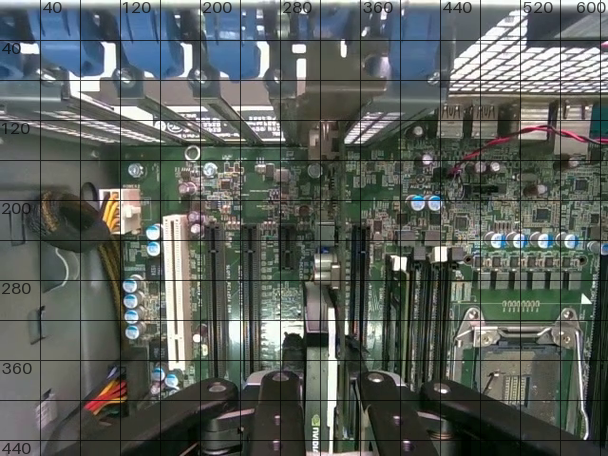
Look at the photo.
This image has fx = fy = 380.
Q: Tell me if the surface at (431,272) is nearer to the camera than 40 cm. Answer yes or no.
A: Yes.
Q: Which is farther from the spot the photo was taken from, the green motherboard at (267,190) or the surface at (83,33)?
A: The green motherboard at (267,190) is farther.
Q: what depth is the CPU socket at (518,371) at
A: Estimated at 21.9 cm.
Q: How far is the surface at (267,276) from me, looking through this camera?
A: The surface at (267,276) sits about 21.4 cm away.
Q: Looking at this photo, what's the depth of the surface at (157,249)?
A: Roughly 20.7 cm from the viewpoint.
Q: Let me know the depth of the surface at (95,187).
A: Somewhere near 19.8 cm.
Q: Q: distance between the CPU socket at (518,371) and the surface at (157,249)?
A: roughly 22.1 cm
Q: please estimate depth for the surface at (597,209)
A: About 21.0 cm.
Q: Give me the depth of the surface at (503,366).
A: Estimated at 21.8 cm.
